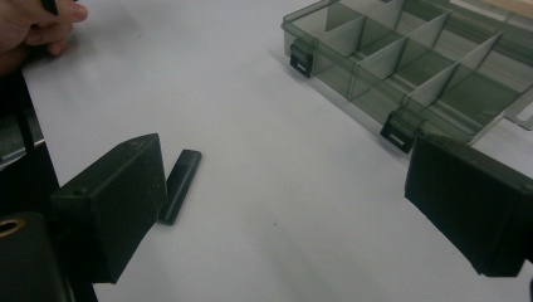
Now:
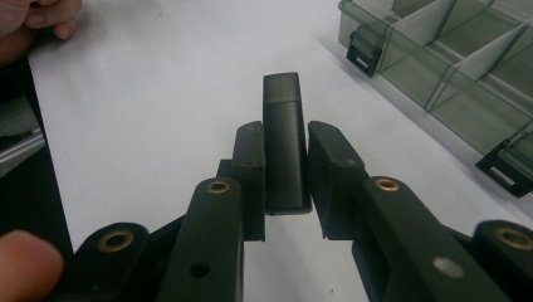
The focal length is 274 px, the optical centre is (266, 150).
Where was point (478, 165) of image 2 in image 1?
[381, 134]
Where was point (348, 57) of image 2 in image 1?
[291, 64]
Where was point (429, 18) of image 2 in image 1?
[347, 34]
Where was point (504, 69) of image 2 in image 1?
[404, 72]
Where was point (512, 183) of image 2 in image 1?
[402, 143]
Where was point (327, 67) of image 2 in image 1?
[276, 72]
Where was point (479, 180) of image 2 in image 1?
[383, 145]
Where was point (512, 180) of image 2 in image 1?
[402, 141]
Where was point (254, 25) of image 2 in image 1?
[219, 43]
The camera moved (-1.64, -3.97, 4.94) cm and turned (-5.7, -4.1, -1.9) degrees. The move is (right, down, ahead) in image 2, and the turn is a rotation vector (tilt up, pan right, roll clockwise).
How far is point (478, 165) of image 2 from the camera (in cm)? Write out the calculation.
Match in image 1: (381, 134)
Lens distortion: small
Corrected for the turn = (381, 134) rotated by (5.7, 4.1, 1.9) degrees = (407, 110)
Parallax in x = 407 - 478 = -71 px
Pixels from centre = 407 - 266 = 141 px
Depth = (focal length * move right - pixels from centre * move ahead) / parallax = (274 * (-1.64) - 141 * 4.94) / (-71) = (-449.36 - 696.54) / (-71) = -1145.9 / (-71) = 16.1 cm
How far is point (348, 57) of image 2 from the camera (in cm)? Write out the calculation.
Match in image 1: (291, 64)
Lens distortion: small
Corrected for the turn = (291, 64) rotated by (5.7, 4.1, 1.9) degrees = (316, 33)
Parallax in x = 316 - 348 = -32 px
Pixels from centre = 316 - 266 = 50 px
Depth = (focal length * move right - pixels from centre * move ahead) / parallax = (274 * (-1.64) - 50 * 4.94) / (-32) = (-449.36 - 247) / (-32) = -696.36 / (-32) = 21.8 cm
